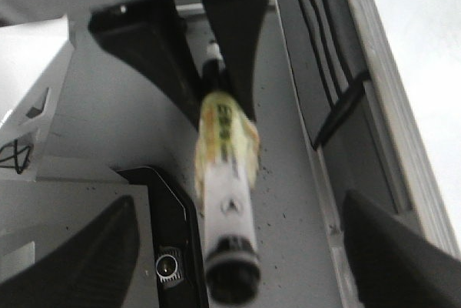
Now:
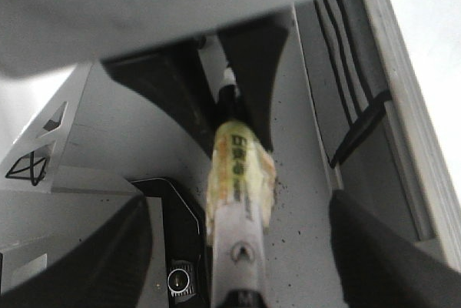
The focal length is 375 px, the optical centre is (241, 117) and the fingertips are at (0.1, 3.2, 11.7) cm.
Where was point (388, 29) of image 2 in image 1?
[365, 8]
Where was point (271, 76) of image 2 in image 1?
[255, 46]
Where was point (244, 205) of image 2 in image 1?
[231, 166]
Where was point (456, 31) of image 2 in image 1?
[429, 8]
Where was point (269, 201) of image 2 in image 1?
[254, 165]
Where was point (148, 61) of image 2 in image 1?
[137, 31]
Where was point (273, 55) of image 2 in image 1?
[257, 24]
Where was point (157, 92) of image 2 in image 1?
[145, 62]
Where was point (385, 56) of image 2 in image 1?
[363, 35]
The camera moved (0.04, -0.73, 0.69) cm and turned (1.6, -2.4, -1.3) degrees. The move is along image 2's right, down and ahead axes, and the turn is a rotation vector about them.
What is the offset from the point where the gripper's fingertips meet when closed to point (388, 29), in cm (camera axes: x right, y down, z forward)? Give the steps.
In image 1: (365, 8)
Lens distortion: small
With the camera's turn undone = (365, 8) rotated by (-1.6, 2.4, 1.3) degrees = (384, 21)
Parallax in y = 21 − 29 = -8 px, too small to triangulate
Depth by eye ≈ 29.6 cm
Right of the camera ≈ 11.5 cm
Down from the camera ≈ -6.8 cm
Offset = (right, down, depth) − fingertips = (11.5, -6.8, 29.6) − (0.1, 3.2, 11.7) = (11.4, -10.0, 17.9) cm
If I closed now, would that point be between the fingertips? no
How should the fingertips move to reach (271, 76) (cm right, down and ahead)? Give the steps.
In image 1: (255, 46)
Lens distortion: small
With the camera's turn undone = (255, 46) rotated by (-1.6, 2.4, 1.3) degrees = (272, 57)
Parallax in y = 57 − 76 = -19 px
Pixels from centre = 57 − 117 = -60 px
Depth = (focal length × move down − pixels from centre × move ahead) ÷ parallax = (375 × (-0.73) − (-60) × 0.69) ÷ (-19) = (-273.75 − (-41.4)) ÷ (-19) = -232.35 ÷ (-19) = 12.2 cm
Right of the camera = (x − centre x) × depth ÷ focal length = (271 − 241) × 12.2 ÷ 375 = 1.0 cm
Down from the camera = (y − centre y) × depth ÷ focal length = (76 − 117) × 12.2 ÷ 375 = -1.3 cm
Offset = (right, down, depth) − fingertips = (1.0, -1.3, 12.2) − (0.1, 3.2, 11.7) = (0.9, -4.5, 0.5) cm
If I closed now, would that point be between the fingertips? no
